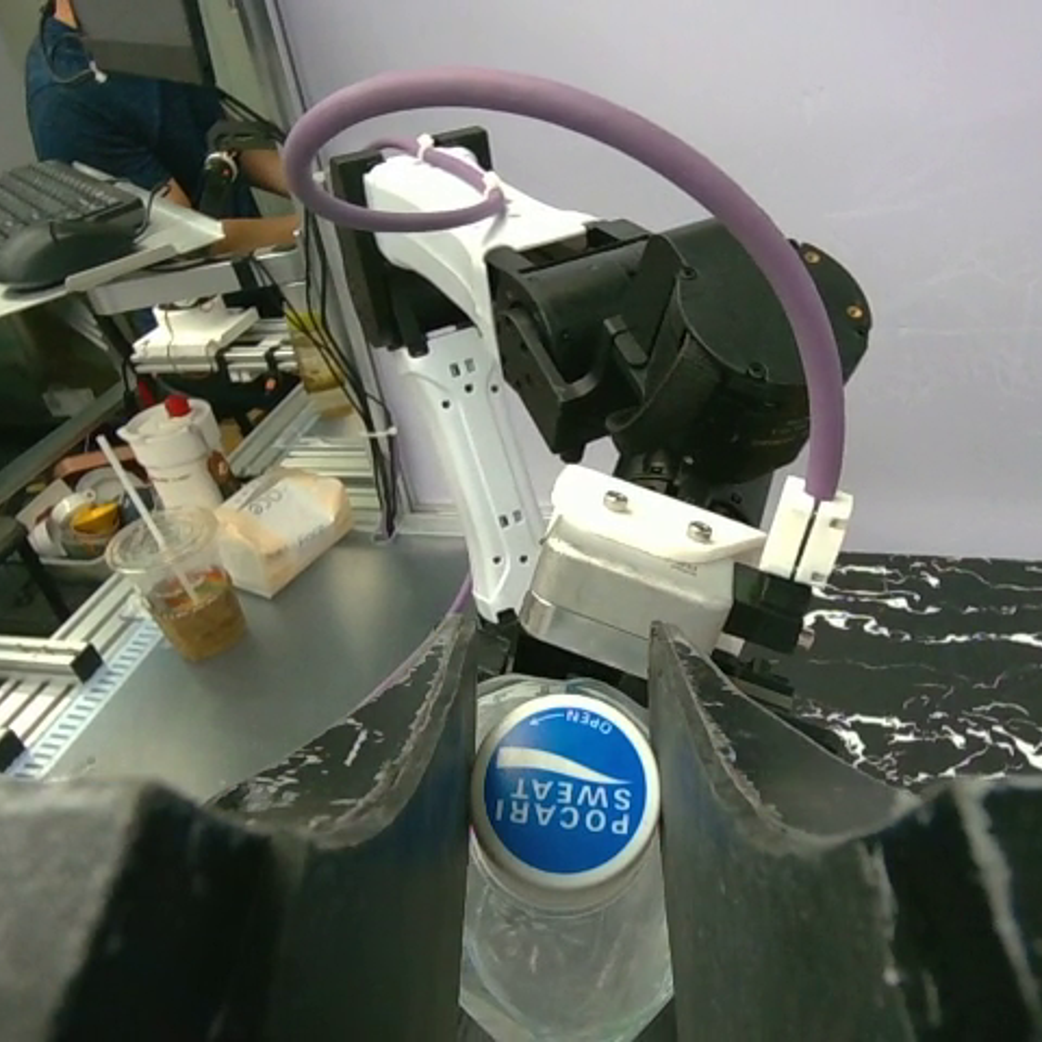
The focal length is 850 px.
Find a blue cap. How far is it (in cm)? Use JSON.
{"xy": [565, 782], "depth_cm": 12.1}
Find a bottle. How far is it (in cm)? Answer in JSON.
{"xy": [541, 826], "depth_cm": 11.9}
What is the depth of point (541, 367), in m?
0.315
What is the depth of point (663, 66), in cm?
67.5
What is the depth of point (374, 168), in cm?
46.8
